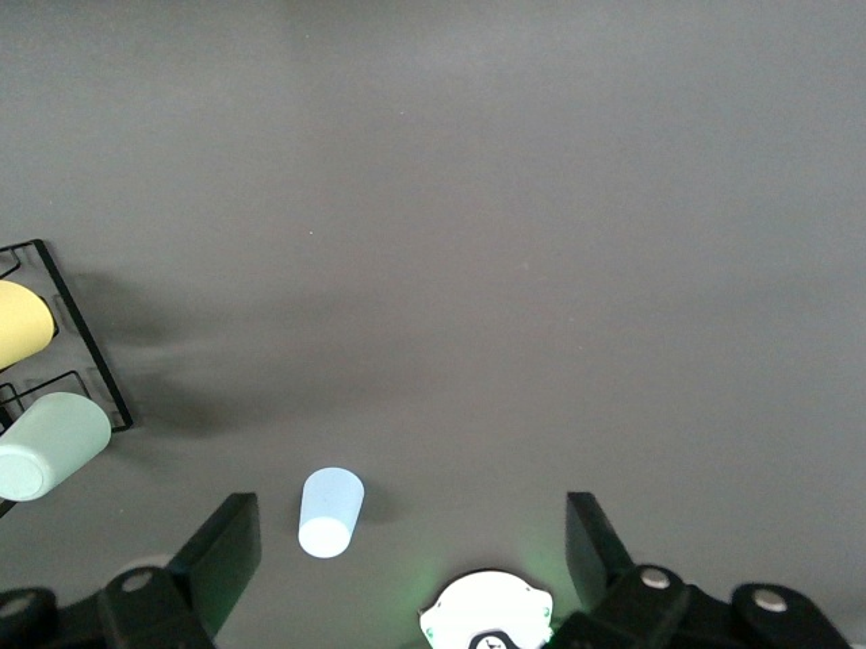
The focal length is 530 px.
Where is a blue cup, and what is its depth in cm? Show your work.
Pixel: (332, 511)
Edge pixels: (317, 557), (339, 468)
Apparent size = sqrt((339 - 317)^2 + (557 - 468)^2) = 92 px
Actual size: about 10.7 cm
Depth = focal length * actual size / apparent size = 530 * 10.7 / 92 = 61.6 cm
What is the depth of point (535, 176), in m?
0.541
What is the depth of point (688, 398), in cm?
64.8
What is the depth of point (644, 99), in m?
0.520
